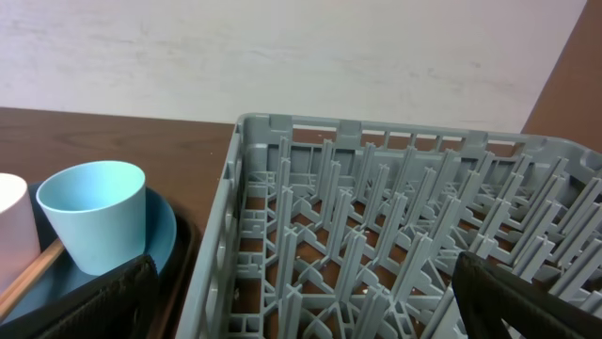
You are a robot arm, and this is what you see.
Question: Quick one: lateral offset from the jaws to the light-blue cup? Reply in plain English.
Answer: The lateral shift required before the jaws line up with the light-blue cup is 192 mm left.

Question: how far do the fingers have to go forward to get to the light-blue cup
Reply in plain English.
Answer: Along the tool axis, the light-blue cup sits beyond the tool tip by 169 mm.

